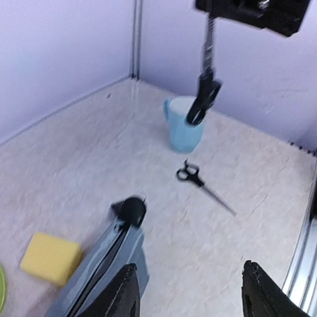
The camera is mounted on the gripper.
[request] Is the scissors at [201, 99] beyond where the jaws end up after a 0.076 metres advance along their pointing direction?
[reply] Yes
[request] Side offset from my fingertips to the scissors at [201, 99]? Answer in metres.
[reply] From here, 0.011 metres to the right.
[request] How much do I need to move up or down, in my own frame, to center the gripper on the scissors at [201, 99]? Answer in metres.
[reply] 0.048 metres up in the wrist view.
